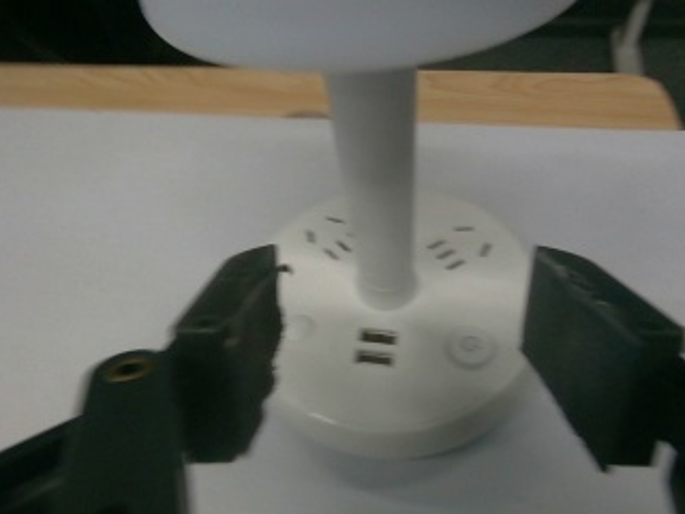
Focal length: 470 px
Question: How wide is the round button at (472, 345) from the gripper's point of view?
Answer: 1.6 centimeters

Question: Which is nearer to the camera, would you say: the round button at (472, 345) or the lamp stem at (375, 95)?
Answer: the lamp stem

